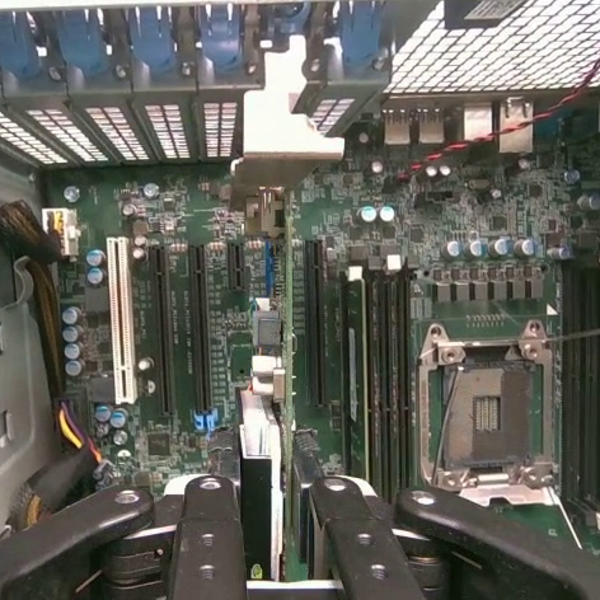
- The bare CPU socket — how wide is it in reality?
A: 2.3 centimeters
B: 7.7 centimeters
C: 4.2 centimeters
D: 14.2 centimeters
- B
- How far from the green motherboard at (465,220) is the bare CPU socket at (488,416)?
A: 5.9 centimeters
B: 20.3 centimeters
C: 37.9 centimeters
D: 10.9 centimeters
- D
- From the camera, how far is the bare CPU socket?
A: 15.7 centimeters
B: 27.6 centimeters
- B
